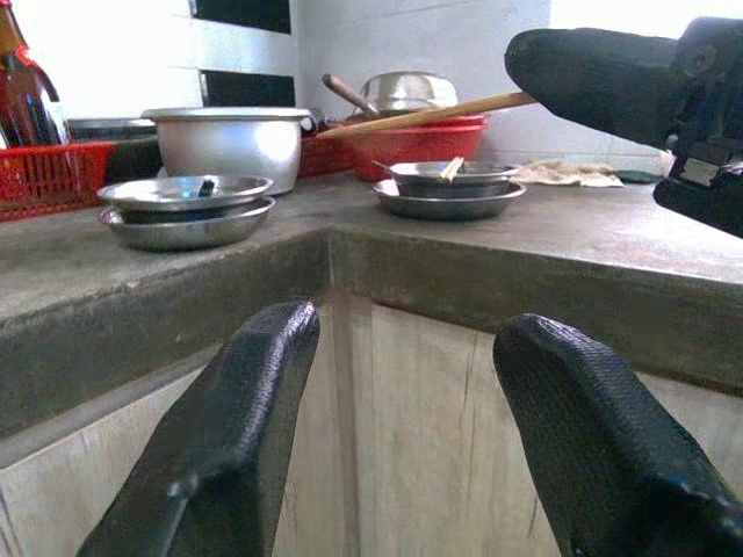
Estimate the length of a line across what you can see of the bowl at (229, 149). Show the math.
Physical size ~ 19.6 cm
Edge pixels: (161, 149), (300, 151)
Size in pixels = sqrt((300 - 161)**2 + (151 - 149)**2) = 139 px
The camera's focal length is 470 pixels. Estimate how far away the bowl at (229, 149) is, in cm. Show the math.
Depth = focal length * physical size / size in pixels = 470 * 19.6 / 139 = 66.3 cm
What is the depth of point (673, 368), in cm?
35.5
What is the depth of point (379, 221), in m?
0.532
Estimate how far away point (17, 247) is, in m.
0.451
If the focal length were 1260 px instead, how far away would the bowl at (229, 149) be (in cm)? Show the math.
Depth = focal length * physical size / size in pixels = 1260 * 19.6 / 139 = 177.7 cm
